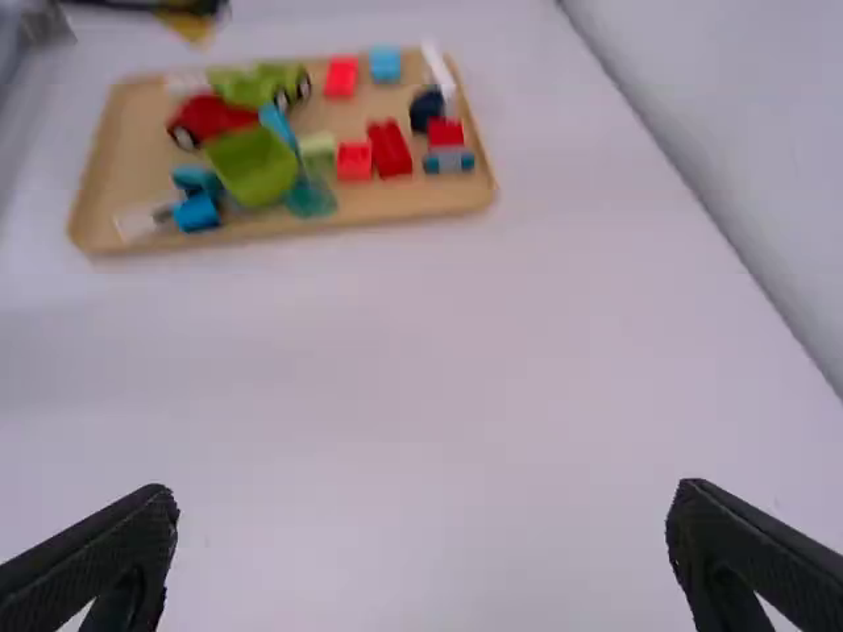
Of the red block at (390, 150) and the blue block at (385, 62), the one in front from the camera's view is the red block.
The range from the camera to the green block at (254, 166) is 469 millimeters.
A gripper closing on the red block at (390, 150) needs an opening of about 32 millimeters.
